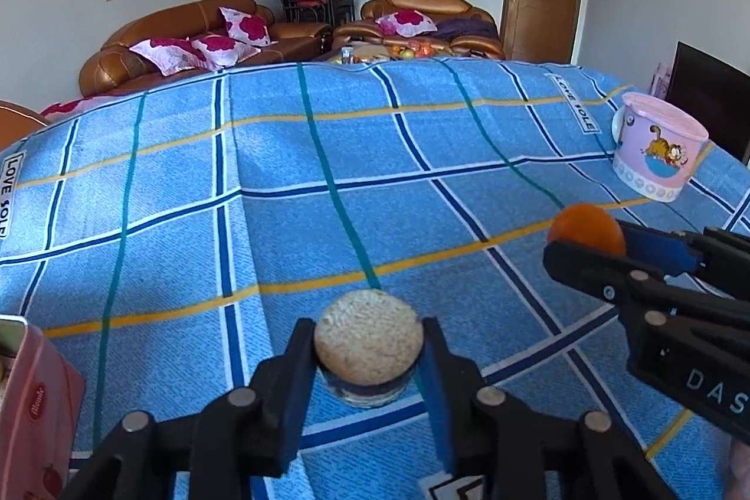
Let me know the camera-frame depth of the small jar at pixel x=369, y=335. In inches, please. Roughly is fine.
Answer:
4 inches
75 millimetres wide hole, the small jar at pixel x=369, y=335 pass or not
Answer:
Yes
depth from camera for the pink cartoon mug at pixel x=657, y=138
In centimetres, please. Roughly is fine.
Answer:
24 centimetres
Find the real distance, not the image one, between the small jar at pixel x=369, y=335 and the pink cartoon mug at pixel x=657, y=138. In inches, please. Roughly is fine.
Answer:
13 inches
